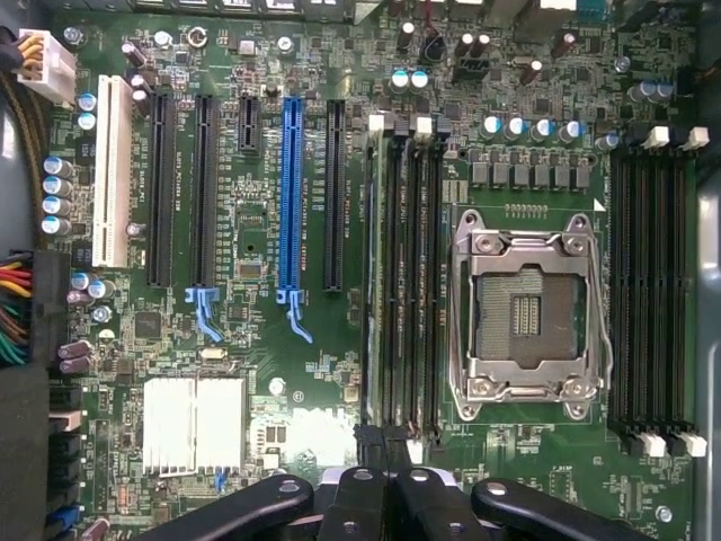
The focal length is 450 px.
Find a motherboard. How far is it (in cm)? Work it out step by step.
Location: (389, 219)
Opposite edges: (73, 270), (690, 270)
Size in pixels = 690 − 73 = 617 px
Actual size ≈ 30.2 cm
Depth = focal length × actual size ÷ size in pixels = 450 × 30.2 ÷ 617 = 22.0 cm
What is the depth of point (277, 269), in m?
0.214
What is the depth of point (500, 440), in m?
0.219
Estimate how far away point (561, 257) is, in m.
0.214
